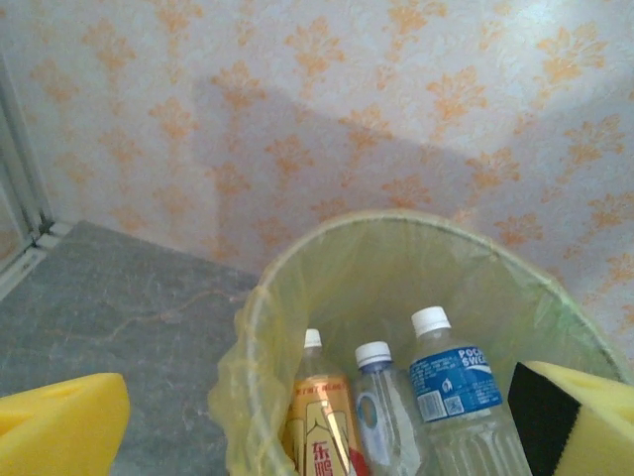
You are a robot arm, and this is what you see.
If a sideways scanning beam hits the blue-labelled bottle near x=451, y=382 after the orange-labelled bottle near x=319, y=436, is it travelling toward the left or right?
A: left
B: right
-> B
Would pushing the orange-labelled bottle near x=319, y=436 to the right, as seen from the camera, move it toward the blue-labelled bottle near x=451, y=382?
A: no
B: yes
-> B
